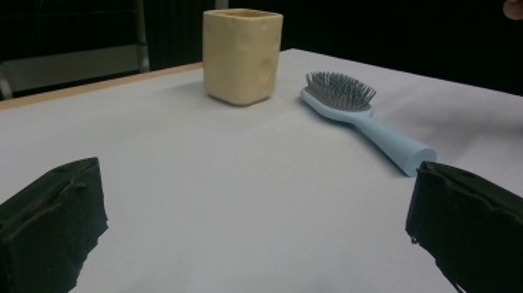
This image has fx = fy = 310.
the pale yellow square cup near (242, 30) broader than 20 centimeters
Answer in JSON.

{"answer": false}

Pick the nearer of the pale yellow square cup near (242, 30) and the brush handle near (408, 151). Answer in JSON.

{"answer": "brush handle"}

Find the distance between the brush handle near (408, 151) and the light blue hairbrush near (337, 94). Answer in cm. Answer in JSON.

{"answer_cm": 13.2}

